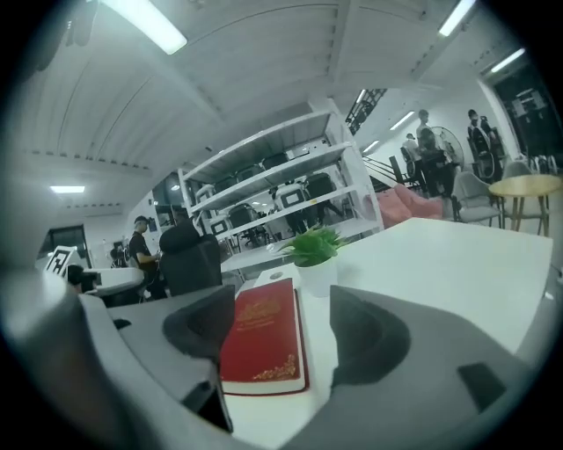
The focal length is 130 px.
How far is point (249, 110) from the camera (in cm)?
174.9
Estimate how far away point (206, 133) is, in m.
1.85
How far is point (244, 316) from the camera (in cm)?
24.7
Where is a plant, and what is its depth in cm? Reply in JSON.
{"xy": [315, 246], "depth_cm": 27.9}
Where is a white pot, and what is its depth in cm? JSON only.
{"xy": [318, 279], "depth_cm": 27.7}
